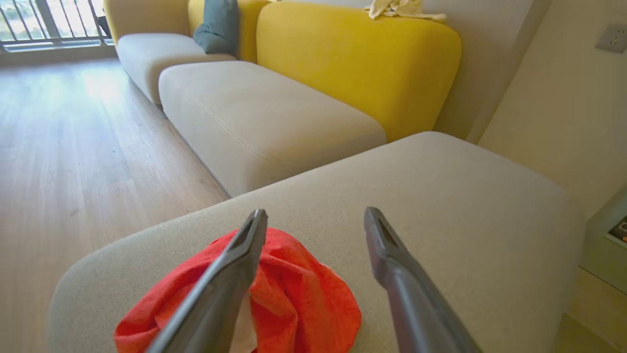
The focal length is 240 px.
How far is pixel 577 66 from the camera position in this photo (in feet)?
2.454

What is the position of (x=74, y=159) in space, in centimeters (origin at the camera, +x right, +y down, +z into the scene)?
(-114.6, -7.8, 113.3)

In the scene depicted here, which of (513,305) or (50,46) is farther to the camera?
(50,46)

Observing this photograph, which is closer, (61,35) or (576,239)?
(576,239)

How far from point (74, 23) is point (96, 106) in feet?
5.061

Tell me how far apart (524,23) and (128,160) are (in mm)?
1659

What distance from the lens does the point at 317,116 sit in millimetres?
846

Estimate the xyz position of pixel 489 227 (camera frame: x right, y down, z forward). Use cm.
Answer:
(33.7, 9.9, 46.0)

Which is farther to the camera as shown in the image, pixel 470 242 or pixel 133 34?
pixel 133 34

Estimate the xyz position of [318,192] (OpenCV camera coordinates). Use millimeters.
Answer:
(11, 35, 508)

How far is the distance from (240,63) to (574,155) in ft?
5.112

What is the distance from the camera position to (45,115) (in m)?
1.462

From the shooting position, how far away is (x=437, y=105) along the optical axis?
907 mm

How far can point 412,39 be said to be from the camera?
757 mm

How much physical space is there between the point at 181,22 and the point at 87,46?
1.309 m

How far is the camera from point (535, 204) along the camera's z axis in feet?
1.743

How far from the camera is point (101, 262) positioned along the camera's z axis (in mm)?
360

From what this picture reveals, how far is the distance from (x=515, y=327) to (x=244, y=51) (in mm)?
1629

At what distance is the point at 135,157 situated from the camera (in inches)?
46.62

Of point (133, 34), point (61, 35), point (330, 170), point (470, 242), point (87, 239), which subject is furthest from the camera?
point (61, 35)

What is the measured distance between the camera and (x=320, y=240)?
1.303ft

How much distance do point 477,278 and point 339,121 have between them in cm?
59.5

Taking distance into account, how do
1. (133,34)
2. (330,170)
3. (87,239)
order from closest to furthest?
(330,170) → (87,239) → (133,34)
